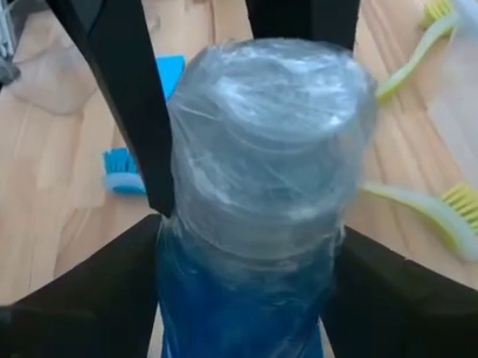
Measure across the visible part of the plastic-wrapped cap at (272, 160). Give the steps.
Real size ≈ 4.5 cm
Opposite edges: (272, 39), (272, 256)
Size in pixels = 256 - 39 = 217 px
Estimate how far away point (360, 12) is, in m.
0.52
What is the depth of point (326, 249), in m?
0.08
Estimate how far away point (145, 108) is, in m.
0.07
